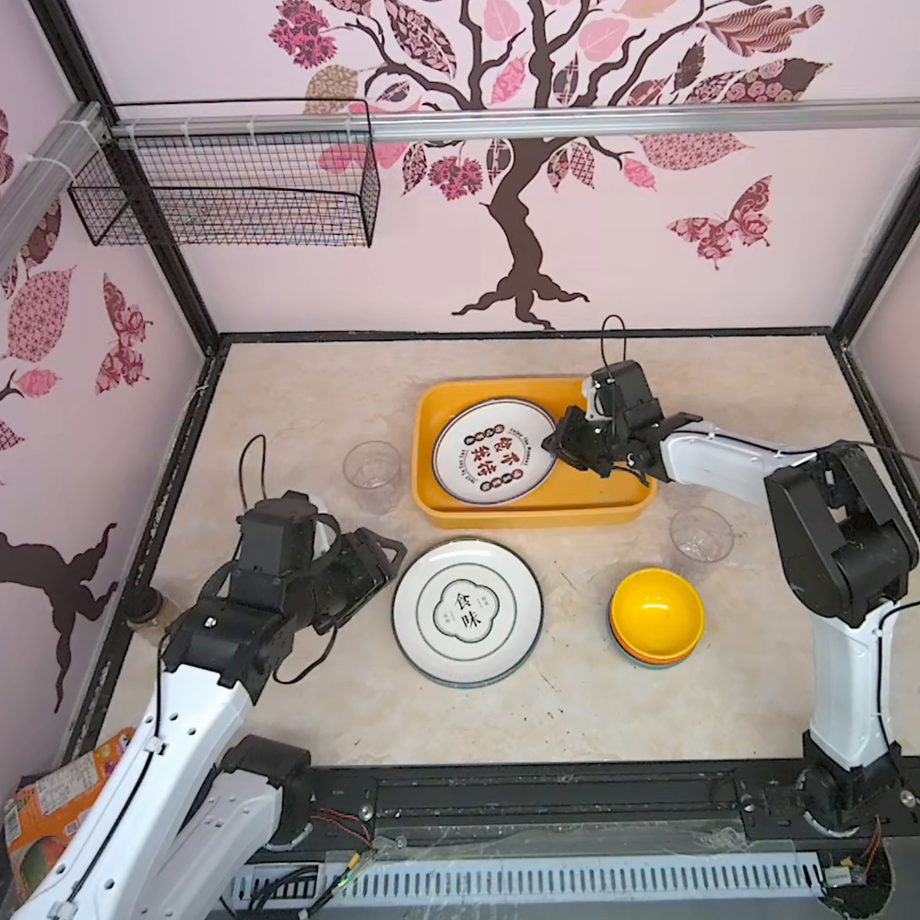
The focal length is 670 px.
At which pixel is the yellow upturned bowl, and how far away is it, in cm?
(656, 618), 87.3 cm
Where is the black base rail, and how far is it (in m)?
(749, 806), 0.754 m
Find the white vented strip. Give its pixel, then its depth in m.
(233, 884), 0.721 m
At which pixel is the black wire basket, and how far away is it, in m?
(135, 192), 0.988 m
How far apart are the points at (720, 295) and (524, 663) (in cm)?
74.2
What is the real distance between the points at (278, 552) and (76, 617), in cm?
51.9
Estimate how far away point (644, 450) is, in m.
0.763
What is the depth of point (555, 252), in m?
1.165
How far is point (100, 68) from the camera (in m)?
0.888
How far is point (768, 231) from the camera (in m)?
1.136
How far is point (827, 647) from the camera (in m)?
0.606
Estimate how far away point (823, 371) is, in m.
1.191
